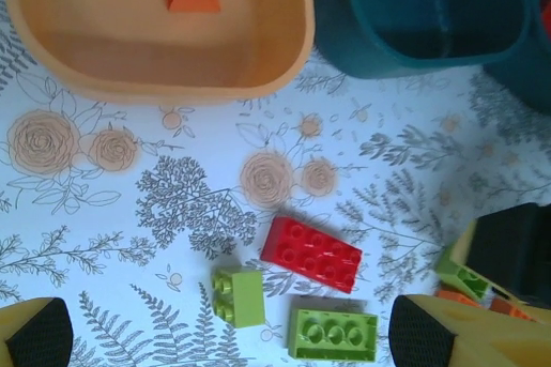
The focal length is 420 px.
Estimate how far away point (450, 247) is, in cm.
33.2
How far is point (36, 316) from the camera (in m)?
0.08
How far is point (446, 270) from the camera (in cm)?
31.7
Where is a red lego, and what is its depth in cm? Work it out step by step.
Pixel: (297, 247)
Edge pixels: (268, 236), (356, 270)
Size in the image = √((356 - 268)² + (270 - 236)²) = 94 px
Real size ≈ 6.6 cm
Depth = focal length × real size / size in the image = 420 × 6.6 / 94 = 29.5 cm
